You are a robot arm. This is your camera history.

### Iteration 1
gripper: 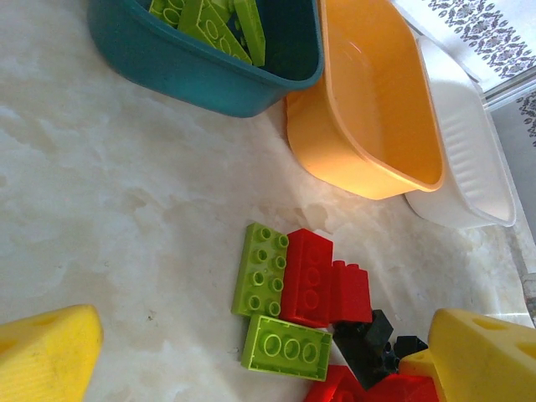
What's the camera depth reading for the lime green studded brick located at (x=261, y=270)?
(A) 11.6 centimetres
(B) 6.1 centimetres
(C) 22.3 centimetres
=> C
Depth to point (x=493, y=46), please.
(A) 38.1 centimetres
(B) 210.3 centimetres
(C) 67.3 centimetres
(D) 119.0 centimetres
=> C
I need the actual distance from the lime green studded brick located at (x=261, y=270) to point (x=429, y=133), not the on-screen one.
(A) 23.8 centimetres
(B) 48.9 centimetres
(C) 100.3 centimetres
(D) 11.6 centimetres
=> A

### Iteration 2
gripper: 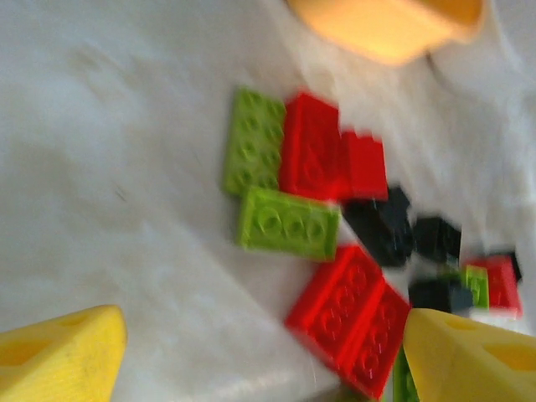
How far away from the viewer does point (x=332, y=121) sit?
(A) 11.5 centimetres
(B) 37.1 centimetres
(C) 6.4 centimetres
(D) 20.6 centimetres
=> D

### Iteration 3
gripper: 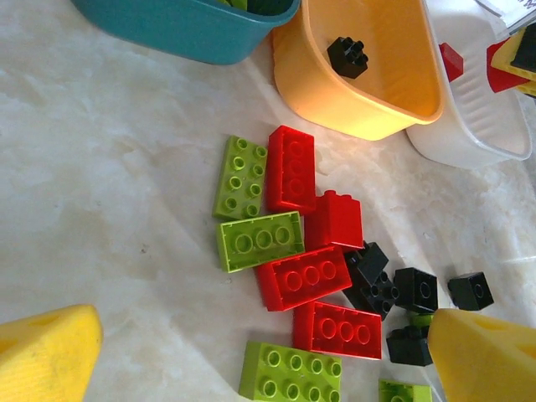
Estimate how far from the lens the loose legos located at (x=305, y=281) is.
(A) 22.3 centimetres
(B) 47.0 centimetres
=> A
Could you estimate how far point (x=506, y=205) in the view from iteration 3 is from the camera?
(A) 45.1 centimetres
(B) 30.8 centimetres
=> A
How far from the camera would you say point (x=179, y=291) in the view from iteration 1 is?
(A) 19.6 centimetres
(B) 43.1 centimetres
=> A
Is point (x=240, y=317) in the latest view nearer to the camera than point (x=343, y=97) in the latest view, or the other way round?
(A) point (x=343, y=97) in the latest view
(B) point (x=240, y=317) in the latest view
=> B
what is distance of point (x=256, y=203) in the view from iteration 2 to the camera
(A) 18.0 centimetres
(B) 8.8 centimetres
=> A
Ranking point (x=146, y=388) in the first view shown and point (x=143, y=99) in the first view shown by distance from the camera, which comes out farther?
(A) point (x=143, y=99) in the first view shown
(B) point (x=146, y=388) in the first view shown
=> A
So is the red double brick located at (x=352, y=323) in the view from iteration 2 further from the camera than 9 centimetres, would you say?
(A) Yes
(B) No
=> A
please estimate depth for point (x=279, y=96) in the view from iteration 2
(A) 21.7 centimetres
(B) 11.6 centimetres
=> A
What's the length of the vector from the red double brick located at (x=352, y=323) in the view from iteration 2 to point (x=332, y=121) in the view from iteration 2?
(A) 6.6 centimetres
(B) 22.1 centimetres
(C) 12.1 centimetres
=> C
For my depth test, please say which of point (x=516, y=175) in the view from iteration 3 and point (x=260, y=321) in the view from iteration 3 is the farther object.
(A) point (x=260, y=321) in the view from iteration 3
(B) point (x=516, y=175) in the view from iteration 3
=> B
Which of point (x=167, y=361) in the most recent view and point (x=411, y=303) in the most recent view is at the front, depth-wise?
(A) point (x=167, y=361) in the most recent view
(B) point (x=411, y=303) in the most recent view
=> A
